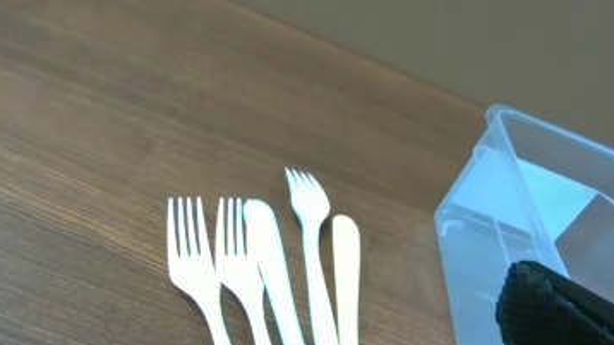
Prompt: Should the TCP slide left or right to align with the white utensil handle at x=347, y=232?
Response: Right, as far as I can tell.

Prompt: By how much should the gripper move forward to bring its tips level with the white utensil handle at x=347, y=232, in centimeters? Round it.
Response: Looks like 22cm.

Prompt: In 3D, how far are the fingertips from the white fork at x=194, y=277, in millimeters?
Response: Something like 221mm.

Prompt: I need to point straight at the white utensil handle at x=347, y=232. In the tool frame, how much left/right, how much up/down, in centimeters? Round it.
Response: Shift 7cm to the right and 17cm down.

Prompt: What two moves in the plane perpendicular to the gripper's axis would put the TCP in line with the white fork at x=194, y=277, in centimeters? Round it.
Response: Shift 3cm to the left and 15cm down.

